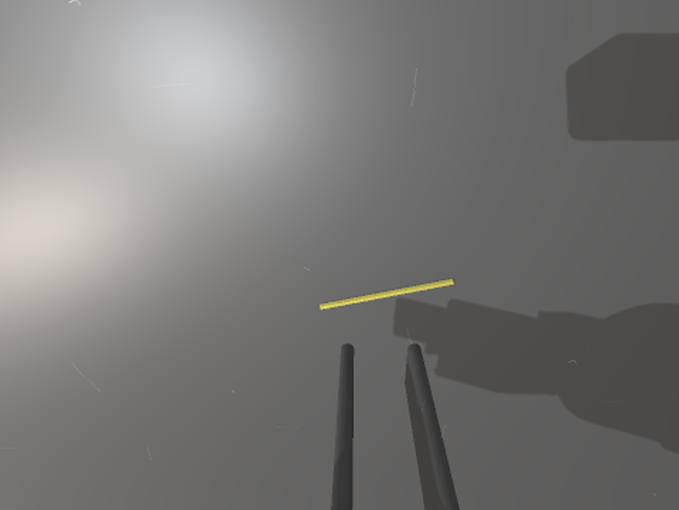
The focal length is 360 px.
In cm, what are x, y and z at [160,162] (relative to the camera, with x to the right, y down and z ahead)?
(-7.6, -4.0, 16.0)

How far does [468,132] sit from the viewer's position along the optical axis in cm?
14.1

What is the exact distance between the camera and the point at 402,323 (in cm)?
18.3

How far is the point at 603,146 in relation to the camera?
0.451 ft

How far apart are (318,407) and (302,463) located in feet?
0.173

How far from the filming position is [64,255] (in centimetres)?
18.6

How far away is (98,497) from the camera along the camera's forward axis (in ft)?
0.887

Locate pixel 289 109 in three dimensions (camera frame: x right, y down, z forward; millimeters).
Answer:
(-20, -58, 145)

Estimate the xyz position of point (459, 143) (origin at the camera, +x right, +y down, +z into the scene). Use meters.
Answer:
(0.049, -0.046, 0.143)

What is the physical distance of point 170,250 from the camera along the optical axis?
0.178 meters

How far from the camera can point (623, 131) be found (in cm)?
13.4

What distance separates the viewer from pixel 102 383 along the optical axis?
22.1 cm

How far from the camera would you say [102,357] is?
0.696 ft

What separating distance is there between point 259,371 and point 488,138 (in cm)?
16.7

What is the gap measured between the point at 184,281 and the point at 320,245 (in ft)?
0.236

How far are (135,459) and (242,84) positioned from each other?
0.248 m
